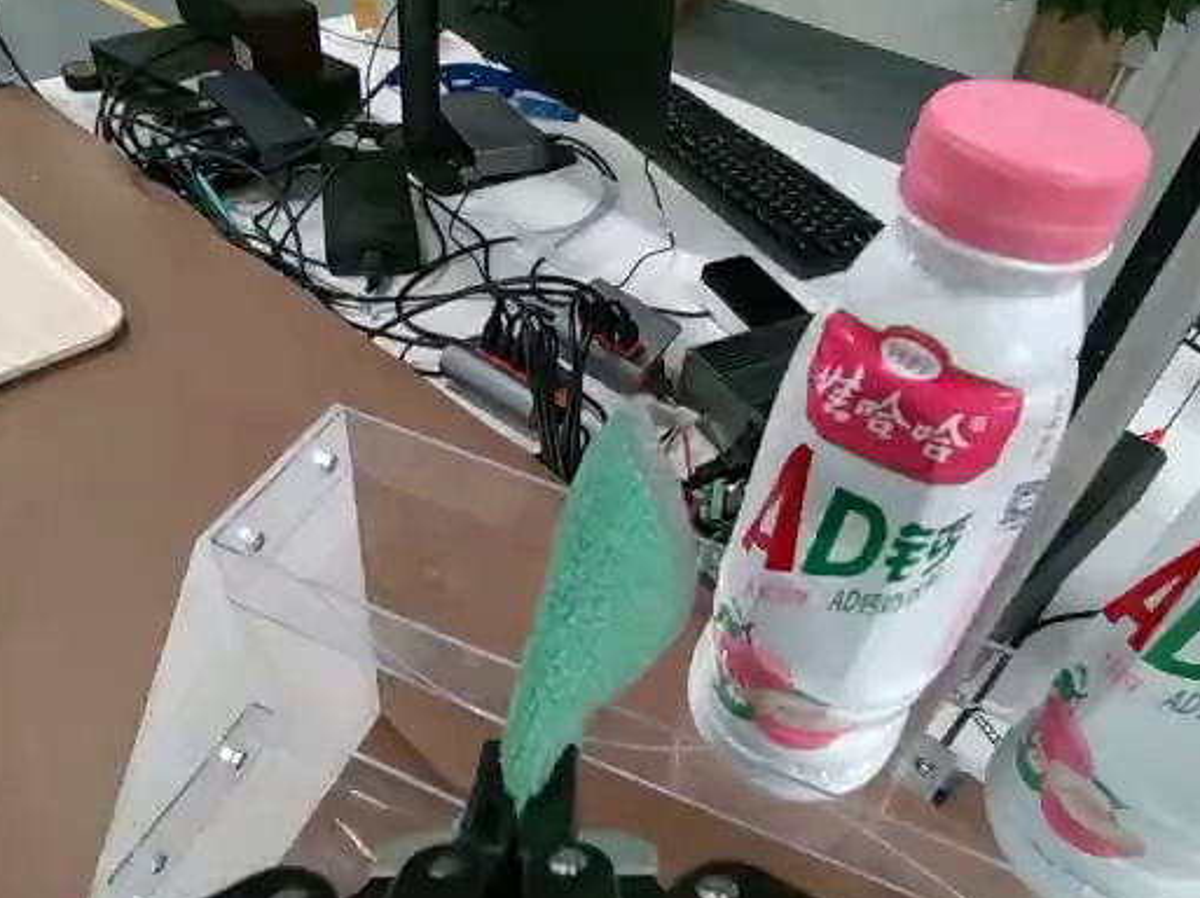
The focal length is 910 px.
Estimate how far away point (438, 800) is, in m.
0.458
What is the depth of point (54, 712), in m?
0.471
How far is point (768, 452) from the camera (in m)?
0.215
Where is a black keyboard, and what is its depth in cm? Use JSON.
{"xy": [756, 188], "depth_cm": 94.9}
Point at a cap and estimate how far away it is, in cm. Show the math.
Location: (1028, 171)
Opposite edges: (913, 134), (1133, 207)
Size in pixels = √((1133 - 913)² + (207 - 134)²) = 232 px
Real size ≈ 3.9 cm
Distance = focal length · real size / size in pixels = 910 · 3.9 / 232 = 15.3 cm
